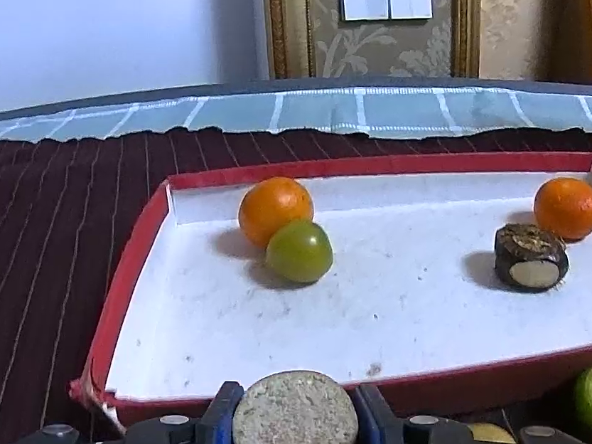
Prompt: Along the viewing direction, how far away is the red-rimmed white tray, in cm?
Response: It's about 25.9 cm away.

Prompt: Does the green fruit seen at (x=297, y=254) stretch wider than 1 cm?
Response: yes

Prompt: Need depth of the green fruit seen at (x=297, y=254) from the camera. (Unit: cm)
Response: I'd say 26.8 cm.

